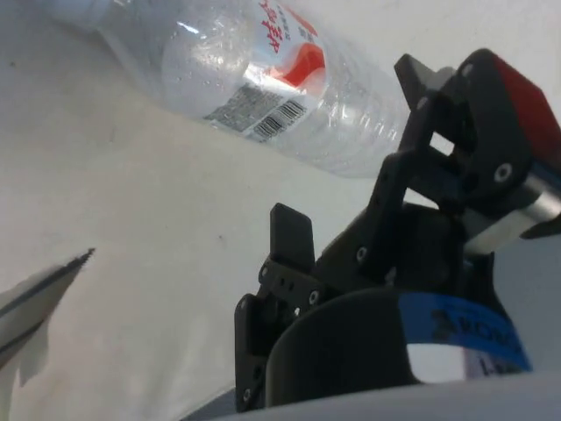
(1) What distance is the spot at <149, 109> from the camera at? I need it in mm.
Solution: About 300 millimetres.
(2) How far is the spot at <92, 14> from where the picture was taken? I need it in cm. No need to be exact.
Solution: About 20 centimetres.
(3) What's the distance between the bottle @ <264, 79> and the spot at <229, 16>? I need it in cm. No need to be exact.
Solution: About 3 centimetres.
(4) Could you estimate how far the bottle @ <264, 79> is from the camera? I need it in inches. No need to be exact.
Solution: About 9 inches.
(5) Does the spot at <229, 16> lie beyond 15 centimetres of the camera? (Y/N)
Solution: Y.
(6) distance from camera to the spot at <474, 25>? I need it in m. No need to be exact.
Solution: About 0.36 metres.
